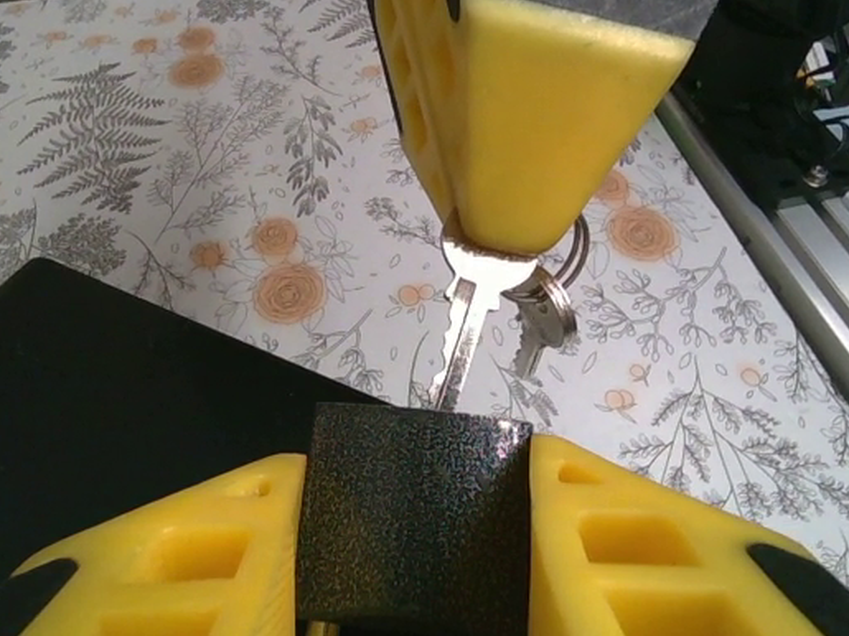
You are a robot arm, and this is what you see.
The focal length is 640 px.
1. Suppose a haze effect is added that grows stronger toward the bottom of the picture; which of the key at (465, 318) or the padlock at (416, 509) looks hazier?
the padlock
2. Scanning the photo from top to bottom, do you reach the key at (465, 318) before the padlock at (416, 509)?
yes
